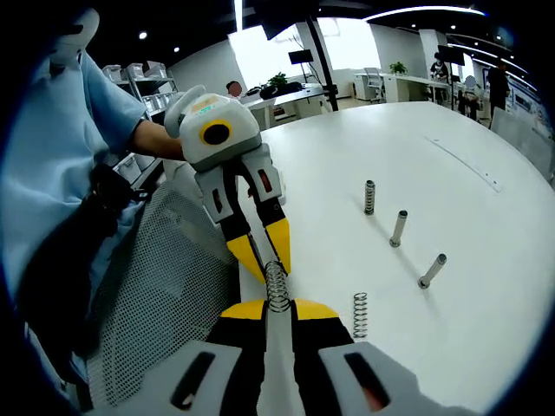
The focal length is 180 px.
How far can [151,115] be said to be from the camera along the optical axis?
156.6cm

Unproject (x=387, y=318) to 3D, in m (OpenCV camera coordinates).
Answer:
(0.118, 0.115, 0.154)

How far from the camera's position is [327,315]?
83 millimetres

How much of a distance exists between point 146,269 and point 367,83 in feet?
15.818

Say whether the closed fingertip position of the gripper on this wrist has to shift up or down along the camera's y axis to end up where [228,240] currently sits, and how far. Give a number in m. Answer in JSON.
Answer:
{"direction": "up", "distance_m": 0.039}

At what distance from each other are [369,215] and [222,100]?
0.256 meters

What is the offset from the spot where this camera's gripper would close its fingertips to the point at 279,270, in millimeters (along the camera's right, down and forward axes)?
(-5, -14, 26)

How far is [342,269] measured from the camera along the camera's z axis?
0.715 ft

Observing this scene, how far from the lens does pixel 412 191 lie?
272 mm

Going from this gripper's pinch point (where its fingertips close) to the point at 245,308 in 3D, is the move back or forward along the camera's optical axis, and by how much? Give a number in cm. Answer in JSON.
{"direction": "back", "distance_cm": 3.7}

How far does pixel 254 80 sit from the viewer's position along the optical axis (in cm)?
343.2

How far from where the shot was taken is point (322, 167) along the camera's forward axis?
1.323 ft

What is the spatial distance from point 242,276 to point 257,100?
2.573m

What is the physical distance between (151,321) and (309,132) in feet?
2.179

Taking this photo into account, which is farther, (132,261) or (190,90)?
(132,261)

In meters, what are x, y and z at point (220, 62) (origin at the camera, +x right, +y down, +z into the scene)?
(-1.402, -3.557, 3.001)

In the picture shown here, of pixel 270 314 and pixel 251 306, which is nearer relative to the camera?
pixel 251 306

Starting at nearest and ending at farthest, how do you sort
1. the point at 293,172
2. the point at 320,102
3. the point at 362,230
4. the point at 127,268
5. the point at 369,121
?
the point at 127,268, the point at 362,230, the point at 293,172, the point at 369,121, the point at 320,102

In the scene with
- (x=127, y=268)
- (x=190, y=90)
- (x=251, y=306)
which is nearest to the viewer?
(x=251, y=306)

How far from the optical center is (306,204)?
327 millimetres

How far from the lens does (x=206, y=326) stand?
0.628 feet

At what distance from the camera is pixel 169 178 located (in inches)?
34.78

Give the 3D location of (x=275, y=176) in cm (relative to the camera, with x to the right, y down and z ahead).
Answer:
(-0.5, -3.7, 17.4)

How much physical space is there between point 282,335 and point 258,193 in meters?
0.160

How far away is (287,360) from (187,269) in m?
0.178

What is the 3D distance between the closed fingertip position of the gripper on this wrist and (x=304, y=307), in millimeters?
31
